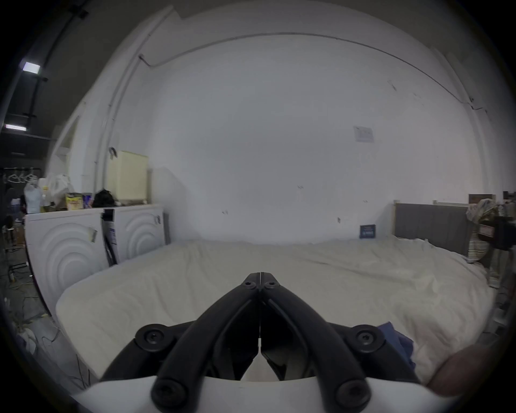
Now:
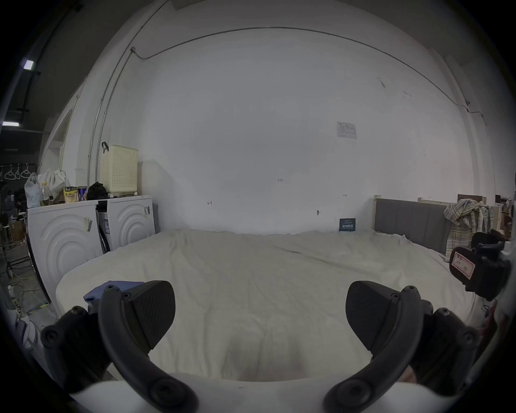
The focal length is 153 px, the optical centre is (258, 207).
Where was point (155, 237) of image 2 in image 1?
[166, 249]
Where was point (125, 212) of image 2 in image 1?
[134, 221]
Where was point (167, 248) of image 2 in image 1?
[181, 261]
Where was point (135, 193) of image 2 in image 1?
[144, 202]
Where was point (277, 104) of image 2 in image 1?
[293, 108]
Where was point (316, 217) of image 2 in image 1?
[337, 225]
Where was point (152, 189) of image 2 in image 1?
[162, 197]
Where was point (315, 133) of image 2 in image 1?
[333, 138]
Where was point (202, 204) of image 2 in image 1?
[216, 213]
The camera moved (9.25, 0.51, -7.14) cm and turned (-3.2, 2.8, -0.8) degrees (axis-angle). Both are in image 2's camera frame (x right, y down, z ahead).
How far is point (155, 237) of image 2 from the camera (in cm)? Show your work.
In image 1: (166, 249)
Lens distortion: too large to triangulate
Depth ~ 101.7 cm
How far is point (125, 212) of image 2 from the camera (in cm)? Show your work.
In image 1: (134, 221)
Lens distortion: too large to triangulate
Depth ~ 91.6 cm
